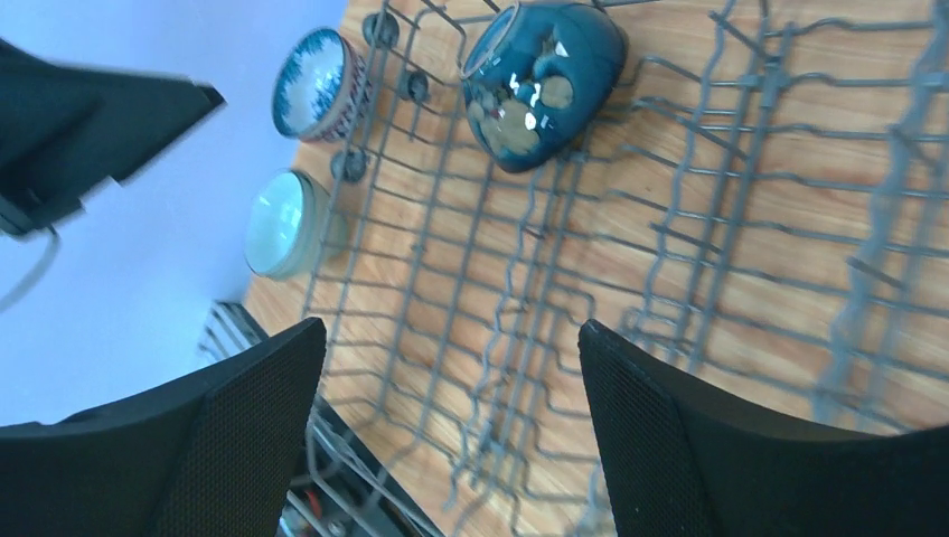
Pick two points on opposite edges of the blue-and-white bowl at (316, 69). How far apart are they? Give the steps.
Actual size ≈ 12.0 cm
Edges: (304, 141), (332, 29)
Size in pixels = sqrt((332 - 304)^2 + (141 - 29)^2) = 115 px
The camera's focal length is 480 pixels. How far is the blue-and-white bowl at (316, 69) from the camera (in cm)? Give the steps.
Depth = focal length * actual size / size in pixels = 480 * 12.0 / 115 = 50.1 cm
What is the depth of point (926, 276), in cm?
23.9
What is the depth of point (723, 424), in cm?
7.0
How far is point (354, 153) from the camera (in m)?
0.413
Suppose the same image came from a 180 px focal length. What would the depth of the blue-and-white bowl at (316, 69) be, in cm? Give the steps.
Depth = focal length * actual size / size in pixels = 180 * 12.0 / 115 = 18.8 cm
